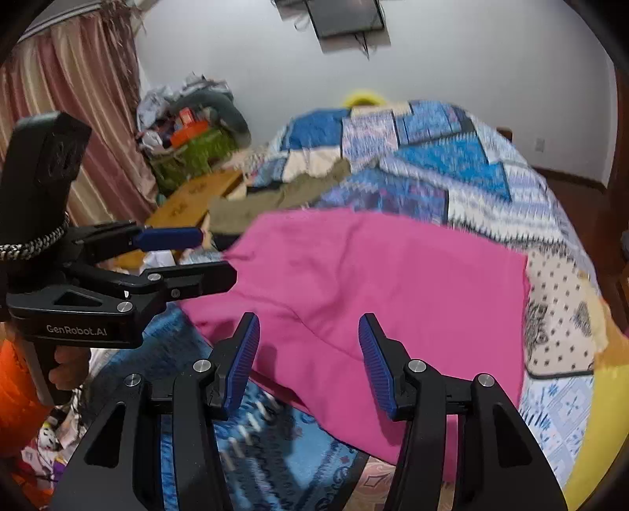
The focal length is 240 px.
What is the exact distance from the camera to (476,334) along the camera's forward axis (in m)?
0.149

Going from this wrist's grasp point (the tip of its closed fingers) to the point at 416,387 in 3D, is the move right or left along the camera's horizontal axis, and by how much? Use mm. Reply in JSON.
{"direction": "right", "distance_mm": 35}

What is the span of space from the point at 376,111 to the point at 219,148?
126.4 cm

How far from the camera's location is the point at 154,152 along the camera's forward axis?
4.647 feet

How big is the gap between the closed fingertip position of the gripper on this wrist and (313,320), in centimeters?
4.6

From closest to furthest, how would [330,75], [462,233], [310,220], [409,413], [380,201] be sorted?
[409,413] → [462,233] → [310,220] → [380,201] → [330,75]

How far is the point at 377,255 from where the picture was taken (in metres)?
0.225

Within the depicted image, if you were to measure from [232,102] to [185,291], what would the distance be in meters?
1.891

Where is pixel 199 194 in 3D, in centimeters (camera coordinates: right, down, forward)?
(-40.1, -24.5, 81.5)

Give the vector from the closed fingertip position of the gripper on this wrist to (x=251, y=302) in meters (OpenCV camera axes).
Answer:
(-0.046, -0.003, 0.062)

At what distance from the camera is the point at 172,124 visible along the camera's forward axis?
1421 mm

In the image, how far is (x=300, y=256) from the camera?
241 mm

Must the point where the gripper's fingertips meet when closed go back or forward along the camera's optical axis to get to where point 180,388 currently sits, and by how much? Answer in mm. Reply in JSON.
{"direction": "back", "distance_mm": 67}

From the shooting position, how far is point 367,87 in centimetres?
119.2

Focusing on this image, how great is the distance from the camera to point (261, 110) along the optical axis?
4.927 feet

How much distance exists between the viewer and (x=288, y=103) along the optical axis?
4.660 feet

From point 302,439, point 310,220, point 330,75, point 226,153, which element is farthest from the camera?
point 226,153

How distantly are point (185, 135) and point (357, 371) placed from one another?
1676 mm

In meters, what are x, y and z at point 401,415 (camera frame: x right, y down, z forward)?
(0.030, 0.050, 0.062)

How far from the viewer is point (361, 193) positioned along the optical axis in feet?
1.196

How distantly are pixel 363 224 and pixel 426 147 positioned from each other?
0.456 meters

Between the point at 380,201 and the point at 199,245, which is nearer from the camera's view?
the point at 199,245

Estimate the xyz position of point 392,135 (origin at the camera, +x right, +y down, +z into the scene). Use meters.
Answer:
(0.252, -0.373, 0.628)

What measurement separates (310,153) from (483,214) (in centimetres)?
53.8

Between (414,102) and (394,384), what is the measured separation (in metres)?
0.860

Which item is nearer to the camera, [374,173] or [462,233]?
[462,233]

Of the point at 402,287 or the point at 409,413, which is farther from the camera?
the point at 402,287
